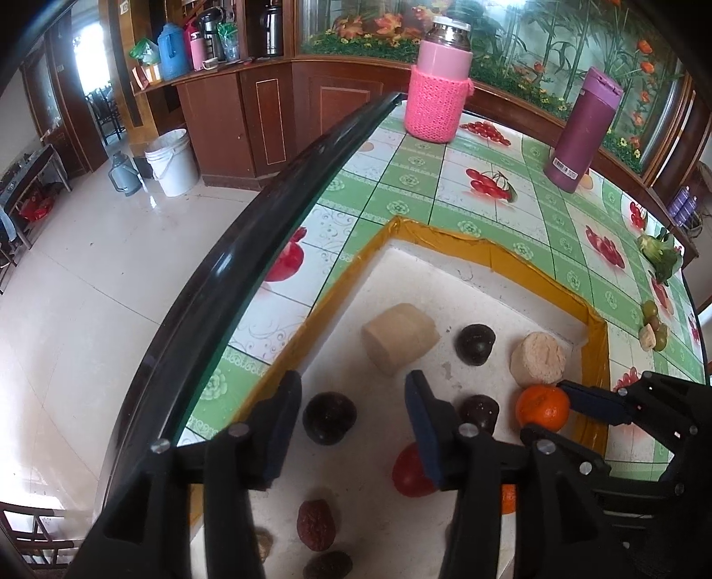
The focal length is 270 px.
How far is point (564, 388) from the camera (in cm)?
12.4
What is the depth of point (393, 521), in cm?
11.4
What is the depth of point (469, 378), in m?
0.157
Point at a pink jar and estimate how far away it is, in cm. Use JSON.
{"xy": [438, 89], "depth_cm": 24.2}
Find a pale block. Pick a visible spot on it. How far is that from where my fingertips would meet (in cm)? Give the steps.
Where the fingertips would meet: pixel (351, 377), depth ≈ 13.1 cm
Pale block: pixel (398, 341), depth ≈ 14.0 cm
Forward = object depth - fingertip depth = 14.0 - 13.1 = 0.9 cm
Right of the fingertips ≈ 2.5 cm
Down from the fingertips ≈ -1.7 cm
Distance = √(forward² + right² + down²) = √(0.9² + 2.5² + (-1.7)²) = 3.2 cm
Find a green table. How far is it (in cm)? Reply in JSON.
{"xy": [445, 178], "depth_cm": 26.7}
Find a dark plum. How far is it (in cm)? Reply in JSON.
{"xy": [329, 417], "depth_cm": 12.4}
